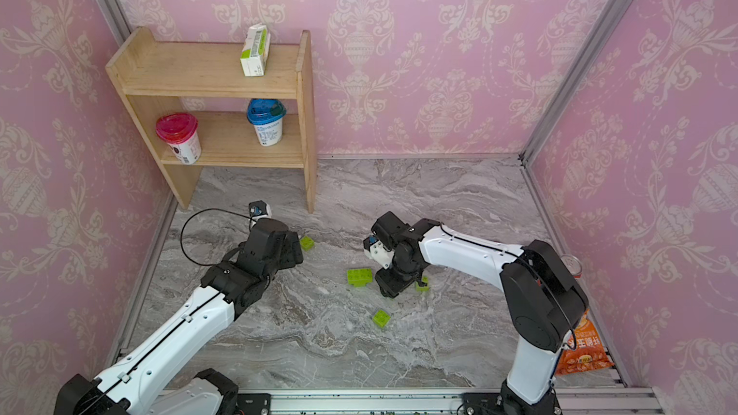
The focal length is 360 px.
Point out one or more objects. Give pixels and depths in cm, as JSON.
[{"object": "green lego brick", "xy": [381, 318], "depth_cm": 86.8}, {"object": "blue lid cup", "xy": [267, 121], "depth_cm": 88.1}, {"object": "pink lid cup", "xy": [187, 150], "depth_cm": 87.0}, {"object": "wooden shelf unit", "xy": [193, 119], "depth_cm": 87.5}]
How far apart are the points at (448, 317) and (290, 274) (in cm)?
41.5
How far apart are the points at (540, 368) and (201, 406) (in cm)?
55.2
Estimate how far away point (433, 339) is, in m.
0.850
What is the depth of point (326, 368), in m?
0.813
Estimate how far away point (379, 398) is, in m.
0.785
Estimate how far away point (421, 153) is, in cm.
126.3
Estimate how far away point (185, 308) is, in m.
0.511
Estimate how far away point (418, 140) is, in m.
1.215
